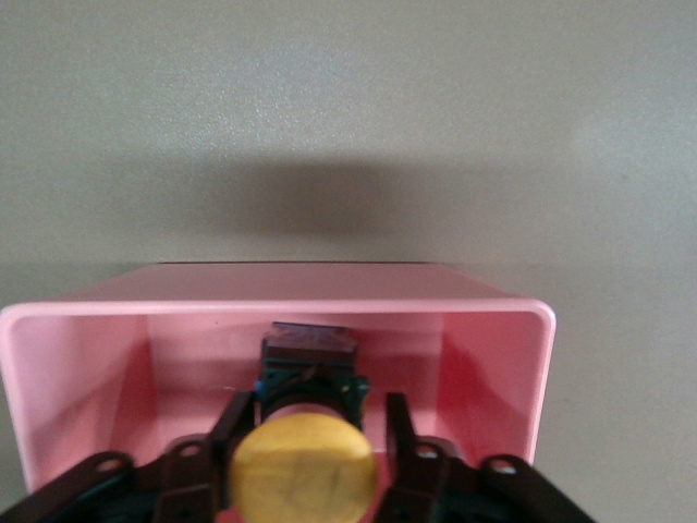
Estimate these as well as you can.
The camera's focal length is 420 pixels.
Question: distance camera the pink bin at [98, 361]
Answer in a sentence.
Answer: The depth of the pink bin at [98, 361] is 0.137 m.

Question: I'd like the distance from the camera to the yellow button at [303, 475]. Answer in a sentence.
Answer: The yellow button at [303, 475] is at a depth of 0.108 m.

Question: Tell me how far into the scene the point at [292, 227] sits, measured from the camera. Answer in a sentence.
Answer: From the viewpoint of this photo, the point at [292, 227] is 0.175 m away.

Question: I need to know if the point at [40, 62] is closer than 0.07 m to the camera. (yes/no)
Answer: no

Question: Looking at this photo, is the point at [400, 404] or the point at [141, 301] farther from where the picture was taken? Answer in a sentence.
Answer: In this photo, of the point at [400, 404] and the point at [141, 301], the more distant one is the point at [400, 404].

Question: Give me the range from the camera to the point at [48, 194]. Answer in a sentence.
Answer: As far as I can tell, the point at [48, 194] is 0.162 m from the camera.

